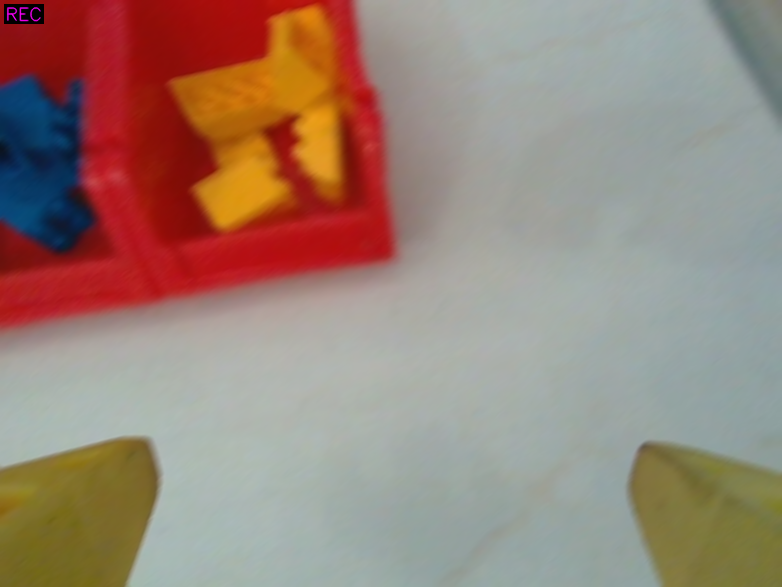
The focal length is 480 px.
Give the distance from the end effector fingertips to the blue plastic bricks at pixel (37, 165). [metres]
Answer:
It's 0.251m.
